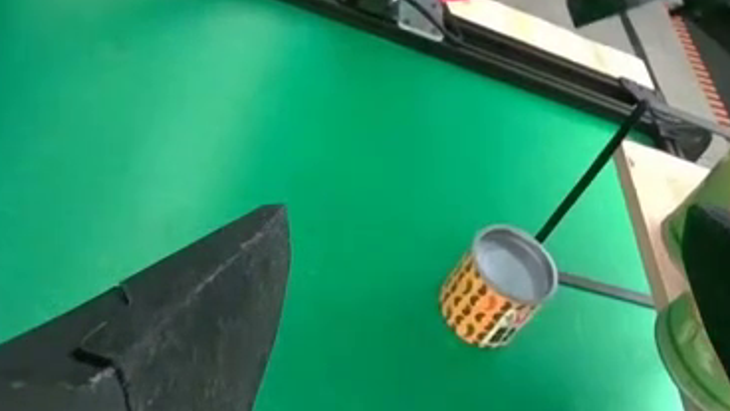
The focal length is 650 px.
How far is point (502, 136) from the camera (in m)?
0.650
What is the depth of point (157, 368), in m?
0.065
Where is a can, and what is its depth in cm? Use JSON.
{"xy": [500, 282], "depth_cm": 42.3}
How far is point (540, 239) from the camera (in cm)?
50.6
